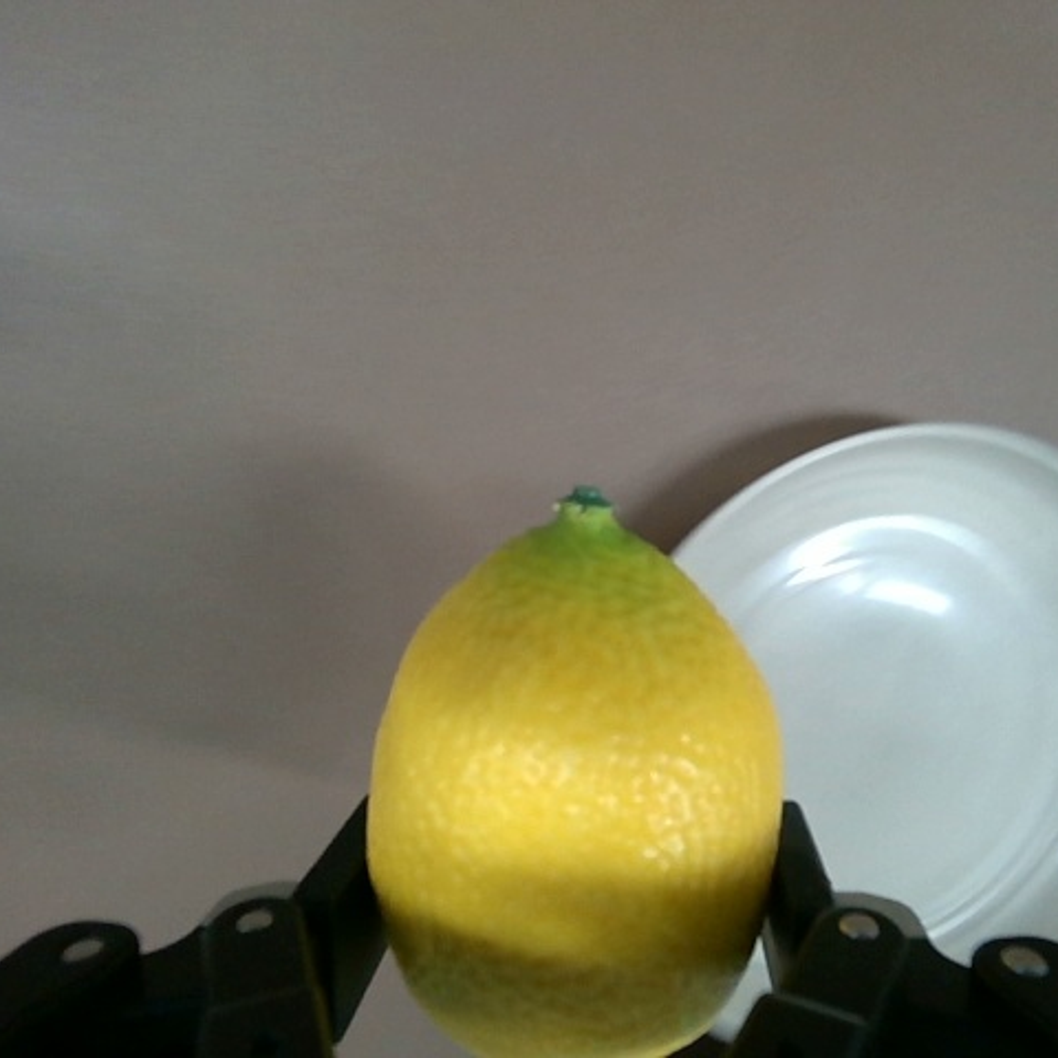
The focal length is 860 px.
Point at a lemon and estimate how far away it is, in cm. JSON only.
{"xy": [576, 783], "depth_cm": 10.7}
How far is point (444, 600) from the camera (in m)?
0.128
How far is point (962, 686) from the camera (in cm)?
28.3
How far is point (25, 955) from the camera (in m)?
0.102
